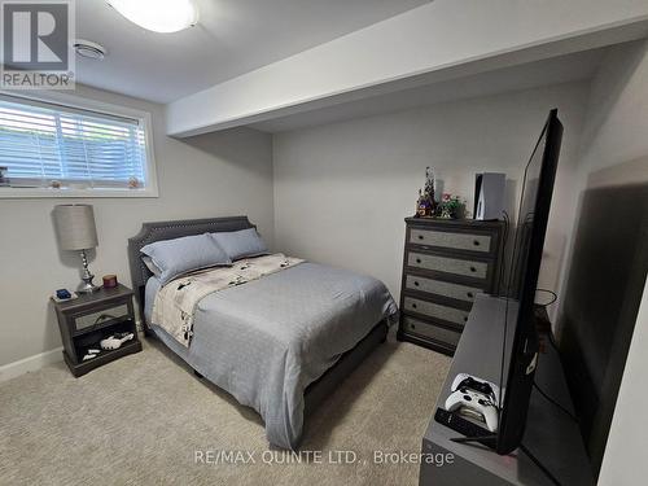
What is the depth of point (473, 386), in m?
1.113
